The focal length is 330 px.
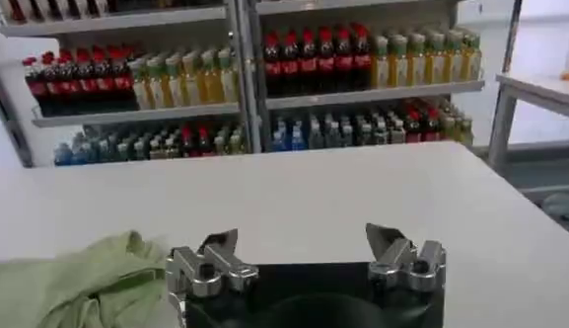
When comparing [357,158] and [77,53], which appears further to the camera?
[77,53]

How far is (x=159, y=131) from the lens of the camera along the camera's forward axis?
159.3 centimetres

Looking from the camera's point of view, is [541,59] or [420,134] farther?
[541,59]

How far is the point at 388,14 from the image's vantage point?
1.50 metres

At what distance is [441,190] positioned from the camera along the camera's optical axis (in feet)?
1.58

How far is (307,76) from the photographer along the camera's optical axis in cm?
133.1

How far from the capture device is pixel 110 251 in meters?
0.41

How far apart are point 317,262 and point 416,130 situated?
3.752ft

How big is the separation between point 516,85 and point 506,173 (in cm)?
114.7

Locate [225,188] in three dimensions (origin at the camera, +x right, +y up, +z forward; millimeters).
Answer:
(-98, -41, 551)

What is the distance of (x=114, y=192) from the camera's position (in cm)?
57.2

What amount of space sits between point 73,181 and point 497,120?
4.383 ft

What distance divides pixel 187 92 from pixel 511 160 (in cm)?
200.9

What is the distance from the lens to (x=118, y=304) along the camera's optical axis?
0.34 metres

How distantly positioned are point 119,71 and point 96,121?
231 mm

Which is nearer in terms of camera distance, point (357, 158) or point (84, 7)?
point (357, 158)

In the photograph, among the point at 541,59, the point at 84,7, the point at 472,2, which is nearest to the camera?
the point at 84,7

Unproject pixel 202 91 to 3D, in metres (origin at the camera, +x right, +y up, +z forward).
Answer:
(-0.335, 0.297, 1.355)

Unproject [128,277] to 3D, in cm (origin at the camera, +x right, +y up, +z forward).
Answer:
(-17.3, -12.5, 36.5)

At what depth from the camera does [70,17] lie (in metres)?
1.29

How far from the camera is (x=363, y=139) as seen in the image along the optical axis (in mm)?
1377

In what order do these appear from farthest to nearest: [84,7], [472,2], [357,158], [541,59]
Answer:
[541,59]
[472,2]
[84,7]
[357,158]

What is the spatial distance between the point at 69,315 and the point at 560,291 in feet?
1.55
